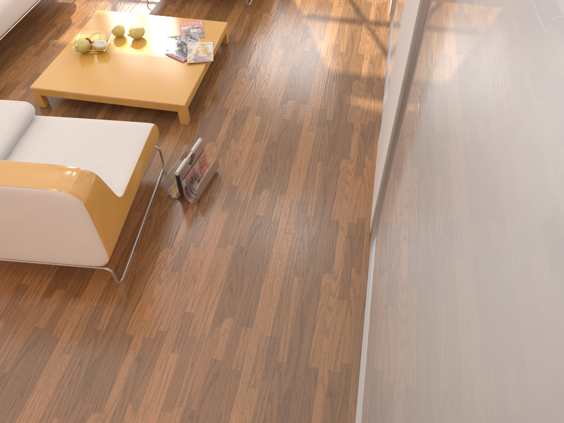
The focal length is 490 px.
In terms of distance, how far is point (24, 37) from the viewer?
12.1ft

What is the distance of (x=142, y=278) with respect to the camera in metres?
2.29

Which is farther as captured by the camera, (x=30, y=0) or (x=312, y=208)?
(x=30, y=0)

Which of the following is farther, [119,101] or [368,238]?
[119,101]

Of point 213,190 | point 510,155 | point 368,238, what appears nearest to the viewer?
point 510,155

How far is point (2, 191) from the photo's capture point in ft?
5.87

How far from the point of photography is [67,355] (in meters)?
2.04

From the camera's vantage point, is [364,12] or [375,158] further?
[364,12]

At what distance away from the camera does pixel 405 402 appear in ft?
3.06

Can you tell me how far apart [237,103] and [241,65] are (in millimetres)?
445

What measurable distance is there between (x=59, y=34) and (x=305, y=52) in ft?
6.20

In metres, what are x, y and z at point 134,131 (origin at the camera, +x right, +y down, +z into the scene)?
(-0.74, -0.40, 2.44)

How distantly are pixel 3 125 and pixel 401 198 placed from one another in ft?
6.40

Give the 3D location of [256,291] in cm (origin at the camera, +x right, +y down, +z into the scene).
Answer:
(-11, 37, 224)

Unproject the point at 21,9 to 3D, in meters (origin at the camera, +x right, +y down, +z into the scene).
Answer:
(-1.90, -1.47, 3.55)

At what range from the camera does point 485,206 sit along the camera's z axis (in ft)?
1.93

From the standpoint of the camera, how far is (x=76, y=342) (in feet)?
6.82

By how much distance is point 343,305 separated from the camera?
2192 mm

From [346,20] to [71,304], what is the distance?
2933 millimetres

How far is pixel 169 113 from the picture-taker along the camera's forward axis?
10.2ft

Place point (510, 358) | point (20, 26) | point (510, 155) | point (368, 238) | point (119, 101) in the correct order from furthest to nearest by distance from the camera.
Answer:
point (20, 26) → point (119, 101) → point (368, 238) → point (510, 155) → point (510, 358)

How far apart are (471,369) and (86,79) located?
3.09 meters

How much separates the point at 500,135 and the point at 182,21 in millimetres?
3394
